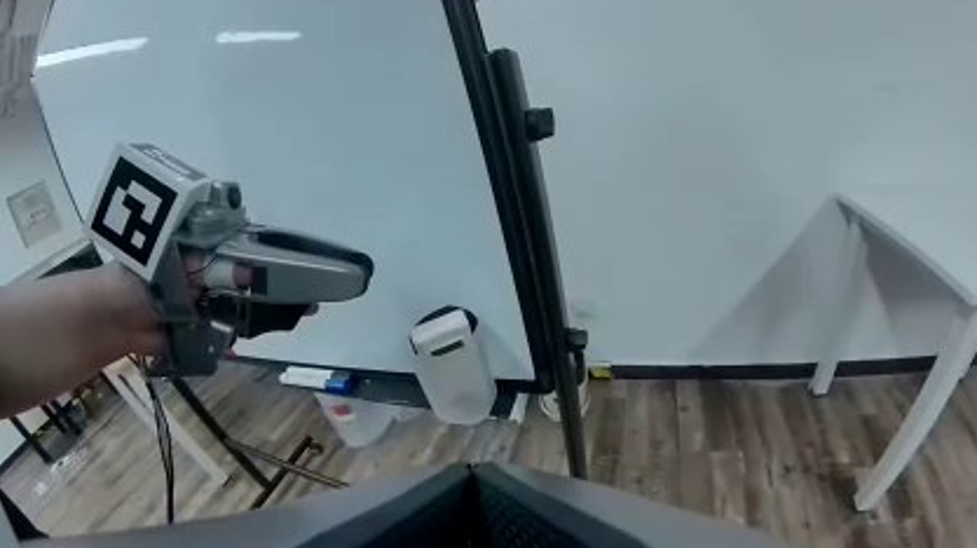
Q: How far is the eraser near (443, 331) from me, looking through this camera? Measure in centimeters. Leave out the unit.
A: 32.1
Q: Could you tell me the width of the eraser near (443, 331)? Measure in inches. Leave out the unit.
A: 2.7
